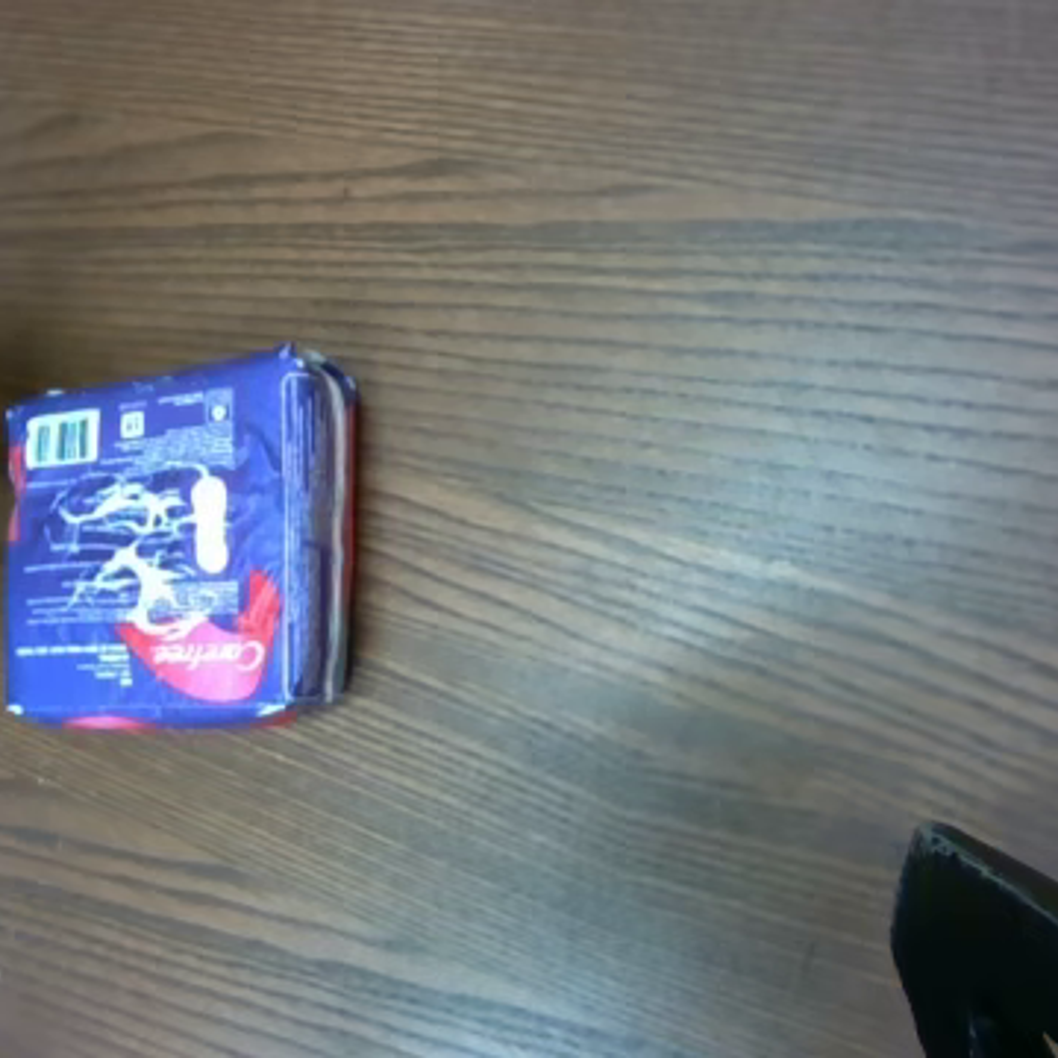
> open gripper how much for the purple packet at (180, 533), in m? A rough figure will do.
About 0.12 m
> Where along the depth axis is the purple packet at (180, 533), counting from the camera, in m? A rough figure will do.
About 0.32 m
